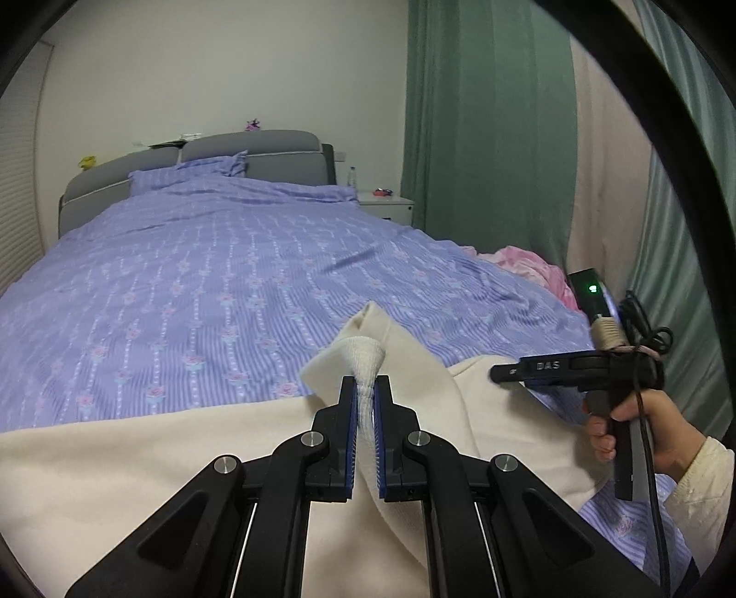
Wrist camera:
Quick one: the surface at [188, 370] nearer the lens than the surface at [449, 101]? yes
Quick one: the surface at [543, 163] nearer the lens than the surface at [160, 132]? yes
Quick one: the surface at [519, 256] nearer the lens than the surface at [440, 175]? yes
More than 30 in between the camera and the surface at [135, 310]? no
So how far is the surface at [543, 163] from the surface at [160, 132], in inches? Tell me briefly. I'd say 87.5 in.
